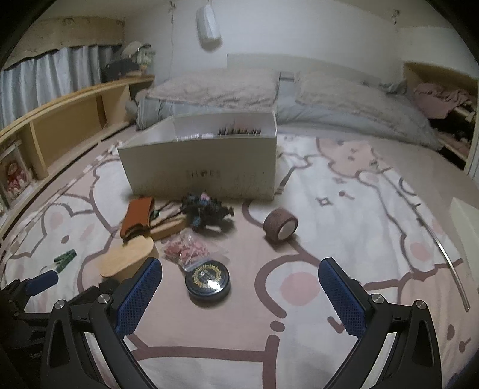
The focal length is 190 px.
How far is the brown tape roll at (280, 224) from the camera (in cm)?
23.6
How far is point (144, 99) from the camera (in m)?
0.739
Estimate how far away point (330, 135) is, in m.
0.675
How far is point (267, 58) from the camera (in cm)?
90.9
